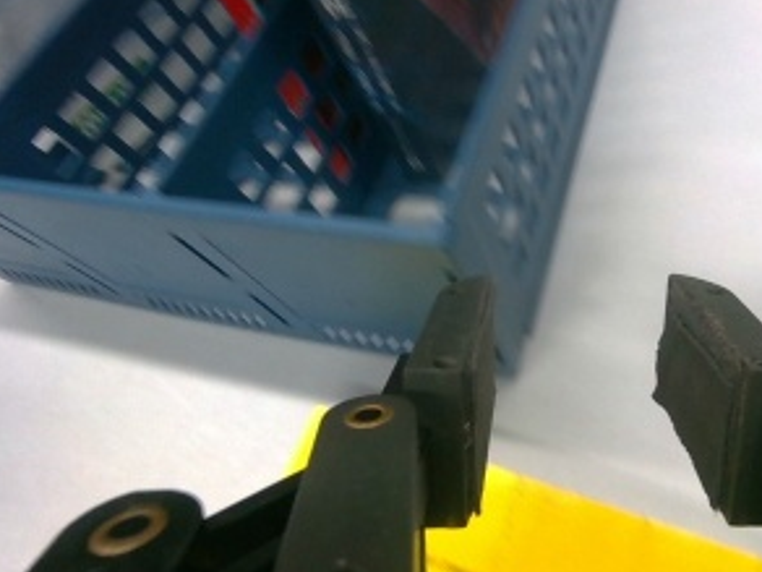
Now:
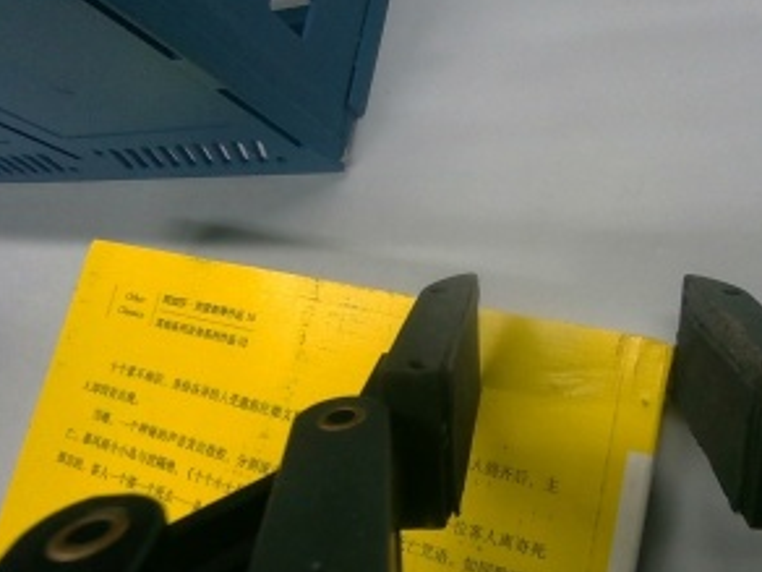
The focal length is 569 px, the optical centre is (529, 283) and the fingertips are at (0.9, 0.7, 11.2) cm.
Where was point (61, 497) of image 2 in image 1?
out of view
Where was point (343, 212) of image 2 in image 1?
[520, 414]
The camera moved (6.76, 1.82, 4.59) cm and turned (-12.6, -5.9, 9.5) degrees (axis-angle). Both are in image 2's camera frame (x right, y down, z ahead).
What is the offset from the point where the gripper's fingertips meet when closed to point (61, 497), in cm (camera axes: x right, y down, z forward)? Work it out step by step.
Match in image 1: out of view, so can't triangulate
Depth ≈ 12.9 cm
Right of the camera = (x − centre x) × depth / focal length = (61 − 529) × 12.9 / 569 = -10.6 cm
Down from the camera = (y − centre y) × depth / focal length = (497 − 283) × 12.9 / 569 = 4.9 cm
Offset = (right, down, depth) − fingertips = (-10.6, 4.9, 12.9) − (0.9, 0.7, 11.2) = (-11.5, 4.2, 1.7) cm
Between the fingers? no
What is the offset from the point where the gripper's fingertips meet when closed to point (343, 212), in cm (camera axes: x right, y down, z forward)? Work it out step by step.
Match in image 1: (520, 414)
Lens distortion: small
Without the rotation = (520, 414) rotated by (12.6, 5.9, -9.5) degrees = (589, 282)
Disparity in x = 589 − 343 = 246 px
Pixels from centre = 589 − 529 = 60 px
Depth = (focal length × move right − pixels from centre × move ahead) / disparity = (569 × 6.76 − 60 × 4.59) / 246 = (3846.44 − 275.4) / 246 = 3571.04 / 246 = 14.5 cm
Right of the camera = (x − centre x) × depth / focal length = (343 − 529) × 14.5 / 569 = -4.7 cm
Down from the camera = (y − centre y) × depth / focal length = (212 − 283) × 14.5 / 569 = -1.8 cm
Offset = (right, down, depth) − fingertips = (-4.7, -1.8, 14.5) − (0.9, 0.7, 11.2) = (-5.6, -2.5, 3.3) cm
Between the fingers? no
